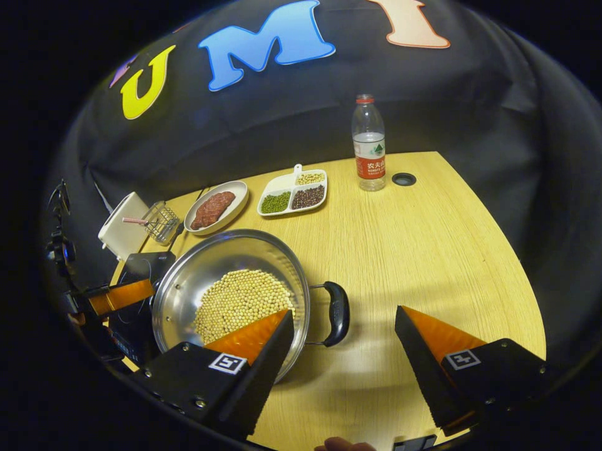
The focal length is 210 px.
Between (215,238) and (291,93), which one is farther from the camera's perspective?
(291,93)

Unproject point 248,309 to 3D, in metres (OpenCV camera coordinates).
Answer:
(-0.087, 0.144, 0.282)

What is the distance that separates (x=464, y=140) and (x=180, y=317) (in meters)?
0.798

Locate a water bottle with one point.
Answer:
[368,144]

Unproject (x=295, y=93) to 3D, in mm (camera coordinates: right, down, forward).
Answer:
(-33, -361, 391)

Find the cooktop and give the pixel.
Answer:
[137,270]

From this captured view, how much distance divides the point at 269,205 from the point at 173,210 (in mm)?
458

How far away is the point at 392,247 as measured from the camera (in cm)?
27.7

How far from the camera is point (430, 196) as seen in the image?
32.5 centimetres

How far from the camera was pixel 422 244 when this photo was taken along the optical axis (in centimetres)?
25.8

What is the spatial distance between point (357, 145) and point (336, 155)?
19.9 cm

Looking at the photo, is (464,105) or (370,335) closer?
(370,335)

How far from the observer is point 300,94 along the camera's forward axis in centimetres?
39.3

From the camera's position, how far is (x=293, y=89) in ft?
1.252

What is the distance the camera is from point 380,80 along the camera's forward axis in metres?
0.322

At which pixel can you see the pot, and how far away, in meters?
(214,263), 0.334 meters

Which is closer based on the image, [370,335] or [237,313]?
[370,335]

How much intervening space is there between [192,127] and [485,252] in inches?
30.36

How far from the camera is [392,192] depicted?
14.51 inches

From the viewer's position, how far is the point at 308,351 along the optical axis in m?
0.205
